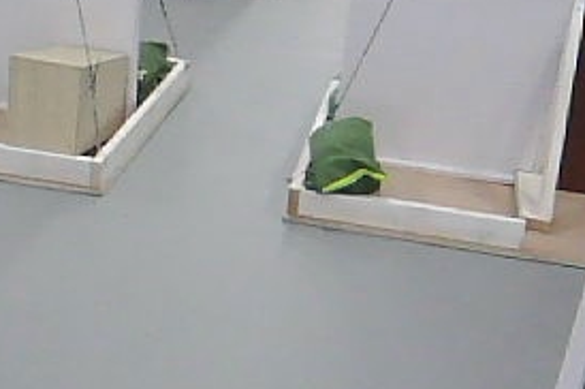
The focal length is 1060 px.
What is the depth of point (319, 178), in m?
2.761
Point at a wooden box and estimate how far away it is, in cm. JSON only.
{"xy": [52, 95], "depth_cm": 280.9}
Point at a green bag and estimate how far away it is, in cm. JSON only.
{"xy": [342, 167], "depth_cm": 274.4}
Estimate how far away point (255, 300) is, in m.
2.363
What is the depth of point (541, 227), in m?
2.848
